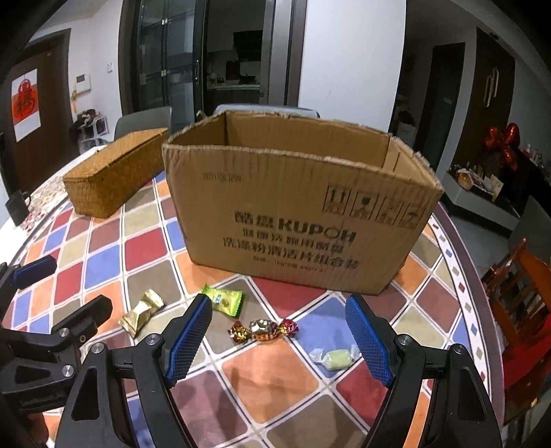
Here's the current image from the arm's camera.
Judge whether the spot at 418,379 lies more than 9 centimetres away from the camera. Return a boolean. false
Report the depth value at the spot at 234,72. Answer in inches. 108.9 inches
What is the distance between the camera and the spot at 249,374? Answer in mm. 160 millimetres
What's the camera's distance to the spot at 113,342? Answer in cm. 15.6 centimetres
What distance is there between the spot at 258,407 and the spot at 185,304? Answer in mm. 130 millimetres
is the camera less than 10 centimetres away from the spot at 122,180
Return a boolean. false
